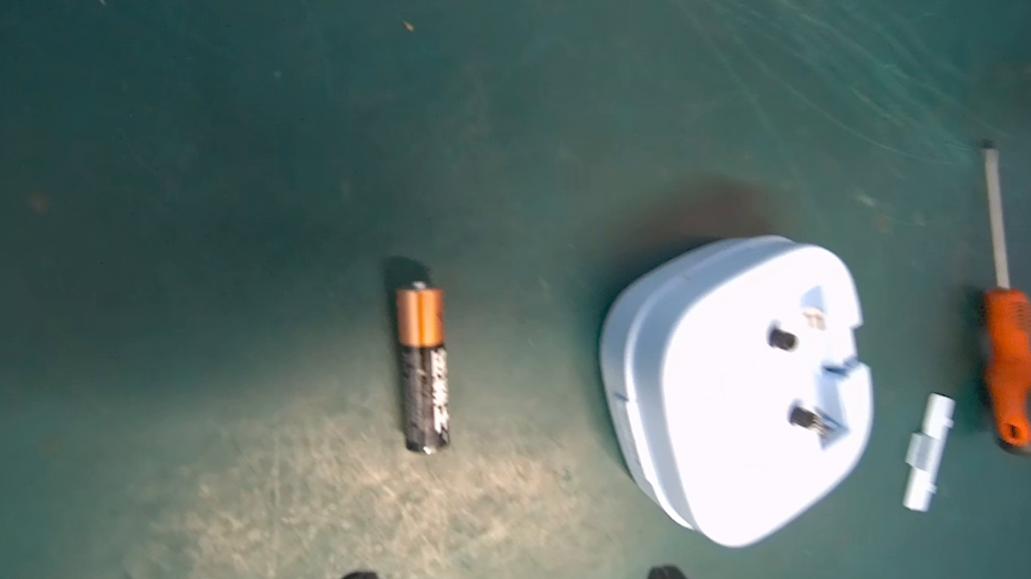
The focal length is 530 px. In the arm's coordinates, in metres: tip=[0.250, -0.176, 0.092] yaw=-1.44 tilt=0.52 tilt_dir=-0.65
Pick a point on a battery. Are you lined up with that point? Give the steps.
Battery: at (422, 369)
Spot straight below the gripper: (429, 420)
Gap right in the image ≈ -0.001 m
Gap up in the image ≈ 0.015 m
Image right, in the arm's axes = (cos(yaw), sin(yaw)) = (cos(-1.44), sin(-1.44)) = (0.130, -0.991)
Image up, in the arm's axes = (-sin(yaw), cos(yaw)) = (0.991, 0.130)
Move = gap right · image right + gap up · image up = -0.001 · (0.130, -0.991) + 0.015 · (0.991, 0.130) = (0.015, 0.003) m
Goal = tip + move = (0.250, -0.176) + (0.015, 0.003) = (0.265, -0.173) m
Length of the move = √(0.015² + 0.003²) = 0.015 m
Lined up (within 0.02 m)? 0.015 < 0.02, so yes
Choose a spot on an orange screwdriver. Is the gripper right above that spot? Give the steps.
Orange screwdriver: at (1017, 366)
Spot straight below the gripper: (429, 420)
Gap right in the image ≈ 0.295 m
Gap up in the image ≈ -0.013 m (as if seen from straight overhead; perspective puts the point's pixel above the landing spot)
Image right, in the arm's axes = (cos(yaw), sin(yaw)) = (cos(-1.44), sin(-1.44)) = (0.130, -0.991)
Image up, in the arm's axes = (-sin(yaw), cos(yaw)) = (0.991, 0.130)
Move = gap right · image right + gap up · image up = 0.295 · (0.130, -0.991) + (-0.013) · (0.991, 0.130) = (0.025, -0.294) m
Goal = tip + move = (0.250, -0.176) + (0.025, -0.294) = (0.275, -0.470) m
Length of the move = √(0.025² + (-0.294)²) = 0.295 m
Lined up (within 0.02 m)? 0.295 ≥ 0.02, so no
